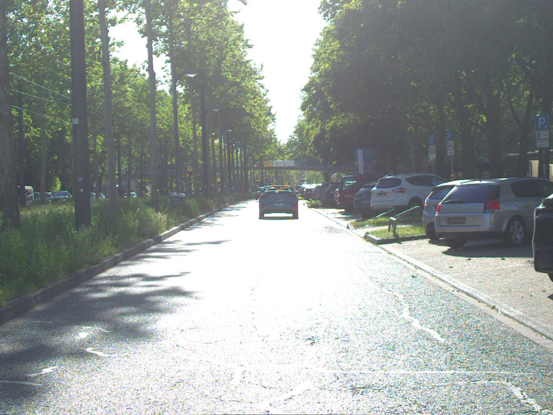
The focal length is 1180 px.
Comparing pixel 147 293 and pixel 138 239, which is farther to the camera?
pixel 138 239

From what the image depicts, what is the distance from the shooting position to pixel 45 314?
13873mm

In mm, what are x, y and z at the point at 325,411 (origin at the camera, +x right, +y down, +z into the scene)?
(326, 1358, 7970)

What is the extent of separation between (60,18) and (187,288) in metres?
64.7

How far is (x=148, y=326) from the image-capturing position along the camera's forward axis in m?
12.7

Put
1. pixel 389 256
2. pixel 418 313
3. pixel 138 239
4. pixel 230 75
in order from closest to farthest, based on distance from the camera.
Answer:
1. pixel 418 313
2. pixel 389 256
3. pixel 138 239
4. pixel 230 75

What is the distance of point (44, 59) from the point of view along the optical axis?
67790 mm

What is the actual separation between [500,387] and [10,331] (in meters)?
5.54

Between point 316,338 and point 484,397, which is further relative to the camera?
point 316,338

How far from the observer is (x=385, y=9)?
173 ft

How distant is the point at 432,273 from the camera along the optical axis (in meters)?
20.2

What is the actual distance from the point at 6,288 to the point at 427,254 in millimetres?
11937

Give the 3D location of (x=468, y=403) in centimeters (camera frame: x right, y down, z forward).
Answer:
(134, 135, 828)

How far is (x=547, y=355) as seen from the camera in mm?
10614

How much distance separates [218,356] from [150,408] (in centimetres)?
222

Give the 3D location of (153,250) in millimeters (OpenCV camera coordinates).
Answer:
(-2778, 971, 26810)

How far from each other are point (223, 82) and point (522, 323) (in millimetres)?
67379

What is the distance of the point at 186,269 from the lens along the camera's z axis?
21.1 meters

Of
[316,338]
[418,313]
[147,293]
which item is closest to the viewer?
[316,338]

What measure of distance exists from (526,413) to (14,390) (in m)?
3.68

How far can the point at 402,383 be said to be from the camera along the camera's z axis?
910 cm

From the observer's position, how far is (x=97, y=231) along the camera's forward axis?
73.3 feet
